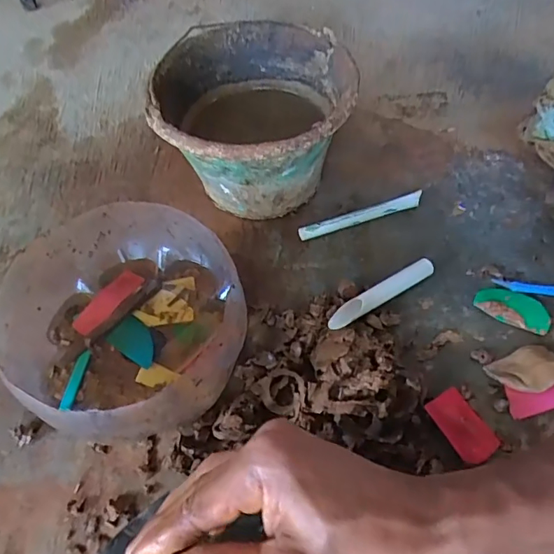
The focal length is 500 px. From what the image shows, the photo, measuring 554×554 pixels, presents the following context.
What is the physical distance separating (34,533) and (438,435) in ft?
1.34

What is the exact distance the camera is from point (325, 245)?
2.148 feet

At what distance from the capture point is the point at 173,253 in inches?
24.23

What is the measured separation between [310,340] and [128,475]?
0.773 ft

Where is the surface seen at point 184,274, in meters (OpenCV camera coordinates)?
(-0.115, -0.003, 0.621)

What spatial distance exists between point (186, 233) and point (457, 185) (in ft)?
1.22

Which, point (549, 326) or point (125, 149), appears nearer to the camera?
point (549, 326)

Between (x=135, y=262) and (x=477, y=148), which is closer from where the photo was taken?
(x=135, y=262)

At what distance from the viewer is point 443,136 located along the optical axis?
75.0cm

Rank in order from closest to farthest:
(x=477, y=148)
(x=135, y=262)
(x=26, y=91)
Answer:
(x=135, y=262) < (x=477, y=148) < (x=26, y=91)

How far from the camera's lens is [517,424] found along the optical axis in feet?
1.65

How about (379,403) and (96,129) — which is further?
(96,129)

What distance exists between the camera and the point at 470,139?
0.74 m

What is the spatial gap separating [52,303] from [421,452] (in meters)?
0.44

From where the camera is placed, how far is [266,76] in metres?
0.72

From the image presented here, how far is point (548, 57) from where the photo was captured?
2.767 feet

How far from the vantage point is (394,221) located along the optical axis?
2.155 ft

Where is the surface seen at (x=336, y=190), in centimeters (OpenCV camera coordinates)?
(8.2, -11.9, 69.1)

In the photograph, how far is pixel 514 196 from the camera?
0.66m

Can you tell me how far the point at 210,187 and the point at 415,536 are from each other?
52.3 cm

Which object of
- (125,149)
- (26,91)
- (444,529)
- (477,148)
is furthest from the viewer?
(26,91)

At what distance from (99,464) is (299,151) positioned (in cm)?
39.4

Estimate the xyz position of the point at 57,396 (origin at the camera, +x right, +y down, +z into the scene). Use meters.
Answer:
(-0.236, 0.129, 0.540)
